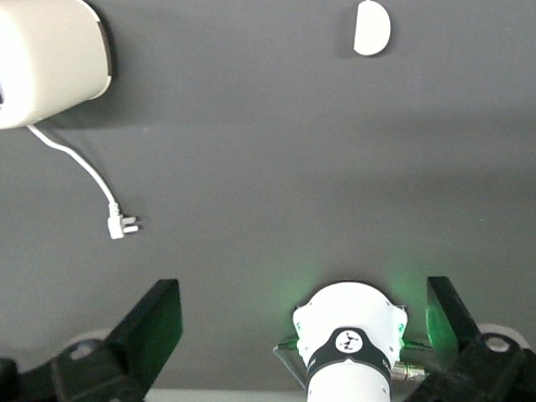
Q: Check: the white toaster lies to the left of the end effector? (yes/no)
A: Yes.
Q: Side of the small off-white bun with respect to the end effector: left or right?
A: Right.
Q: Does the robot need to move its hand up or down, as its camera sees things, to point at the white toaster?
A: Up.
